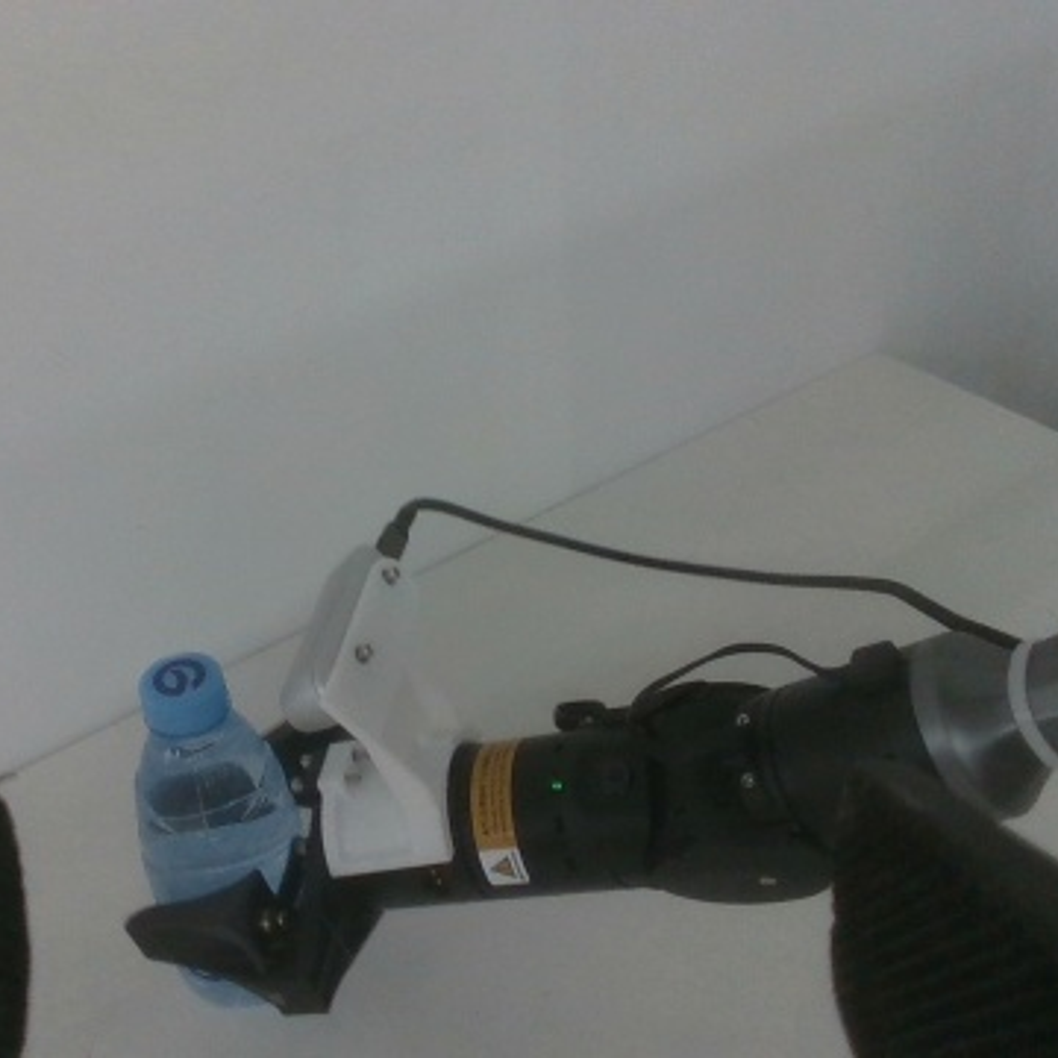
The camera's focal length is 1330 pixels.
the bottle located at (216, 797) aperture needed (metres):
0.052
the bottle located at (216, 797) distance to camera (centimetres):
48.4
